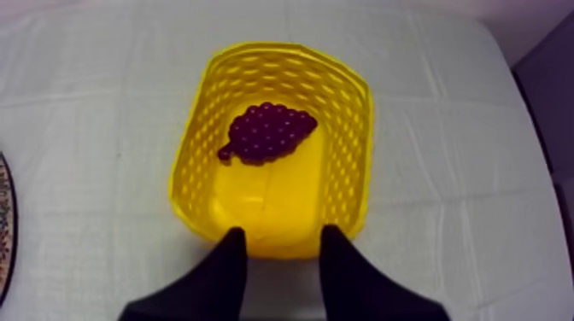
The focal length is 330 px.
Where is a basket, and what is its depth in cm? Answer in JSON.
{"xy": [300, 193], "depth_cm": 38.5}
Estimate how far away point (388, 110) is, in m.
0.455
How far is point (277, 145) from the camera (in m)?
0.368
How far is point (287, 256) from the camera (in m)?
0.325
